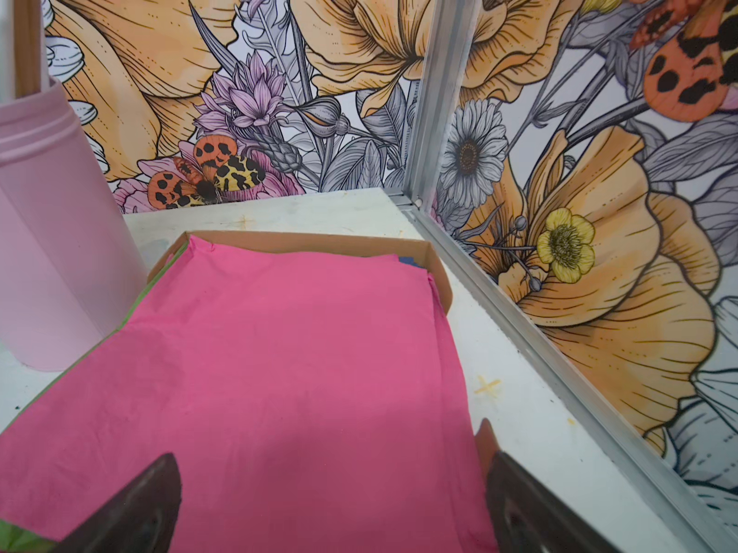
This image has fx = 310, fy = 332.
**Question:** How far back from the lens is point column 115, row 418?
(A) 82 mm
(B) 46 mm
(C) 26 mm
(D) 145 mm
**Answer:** D

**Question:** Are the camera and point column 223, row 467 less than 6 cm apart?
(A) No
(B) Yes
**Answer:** A

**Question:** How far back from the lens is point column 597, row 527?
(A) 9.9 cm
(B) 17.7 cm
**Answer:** B

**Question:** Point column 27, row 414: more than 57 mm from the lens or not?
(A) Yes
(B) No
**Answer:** A

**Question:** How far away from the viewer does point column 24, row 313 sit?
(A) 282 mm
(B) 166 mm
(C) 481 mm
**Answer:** B

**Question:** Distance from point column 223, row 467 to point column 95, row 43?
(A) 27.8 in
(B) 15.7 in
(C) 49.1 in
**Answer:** B

